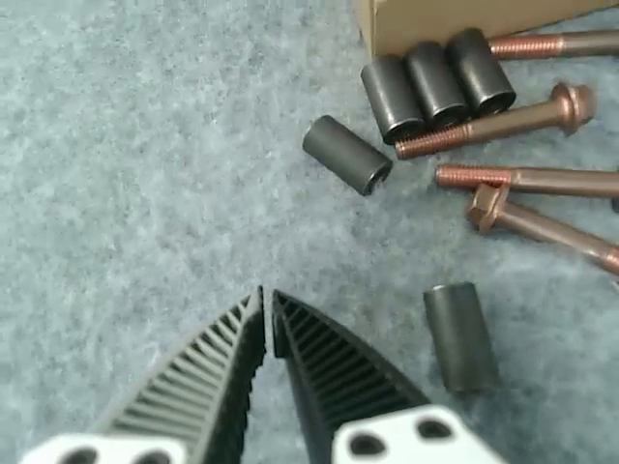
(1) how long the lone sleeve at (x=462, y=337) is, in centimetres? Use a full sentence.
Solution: Taking its longest dimension, the lone sleeve at (x=462, y=337) measures about 3.3 centimetres.
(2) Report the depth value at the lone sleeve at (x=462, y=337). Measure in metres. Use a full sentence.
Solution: The estimated depth of the lone sleeve at (x=462, y=337) from the camera is 0.138 metres.
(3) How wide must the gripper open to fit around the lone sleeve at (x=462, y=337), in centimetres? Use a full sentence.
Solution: To fit around the lone sleeve at (x=462, y=337), the fingers should spread 1.7 centimetres.
